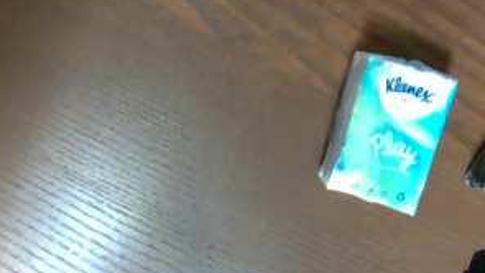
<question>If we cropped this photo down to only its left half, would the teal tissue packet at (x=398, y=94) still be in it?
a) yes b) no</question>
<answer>b</answer>
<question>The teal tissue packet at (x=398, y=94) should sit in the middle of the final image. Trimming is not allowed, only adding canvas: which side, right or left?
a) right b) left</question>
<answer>a</answer>
